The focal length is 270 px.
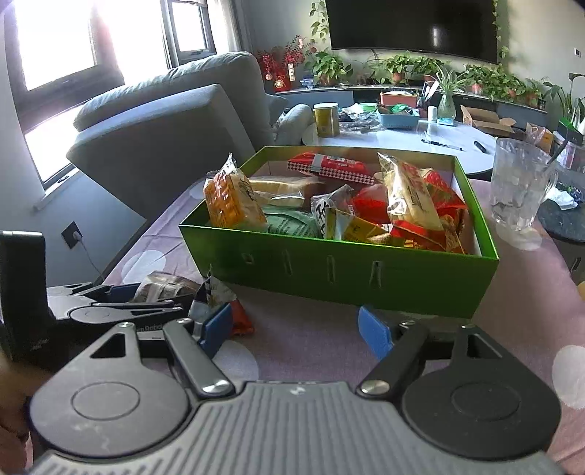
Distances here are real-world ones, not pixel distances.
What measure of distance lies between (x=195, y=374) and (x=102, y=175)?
0.818m

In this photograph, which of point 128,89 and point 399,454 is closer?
point 399,454

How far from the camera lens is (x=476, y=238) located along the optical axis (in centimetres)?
20.2

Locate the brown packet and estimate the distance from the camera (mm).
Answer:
(165, 287), 236 mm

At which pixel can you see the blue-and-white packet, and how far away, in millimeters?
(216,292), 207 millimeters

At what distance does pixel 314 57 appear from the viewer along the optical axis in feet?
6.240

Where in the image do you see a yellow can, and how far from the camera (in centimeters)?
(326, 119), 85.3 centimeters

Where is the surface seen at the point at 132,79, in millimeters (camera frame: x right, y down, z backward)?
(-934, -935, -1139)

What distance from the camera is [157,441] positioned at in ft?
0.116

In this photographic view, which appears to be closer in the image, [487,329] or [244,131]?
[487,329]

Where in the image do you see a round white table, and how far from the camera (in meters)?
[421, 143], 0.772 meters

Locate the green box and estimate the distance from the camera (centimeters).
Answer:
(347,270), 20.1 centimeters

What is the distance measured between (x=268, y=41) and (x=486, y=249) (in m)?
2.532

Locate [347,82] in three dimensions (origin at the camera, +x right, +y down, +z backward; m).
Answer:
(0.438, -1.362, -1.984)

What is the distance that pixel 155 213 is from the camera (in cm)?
84.2

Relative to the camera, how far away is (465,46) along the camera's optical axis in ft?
5.051

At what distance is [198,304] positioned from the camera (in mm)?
210

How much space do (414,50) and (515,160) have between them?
7.498 ft

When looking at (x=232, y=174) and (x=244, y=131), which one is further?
(x=244, y=131)

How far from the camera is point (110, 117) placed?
515mm

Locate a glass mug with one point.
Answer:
(519, 194)

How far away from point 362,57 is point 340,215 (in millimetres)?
2404

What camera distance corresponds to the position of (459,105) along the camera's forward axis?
1769mm
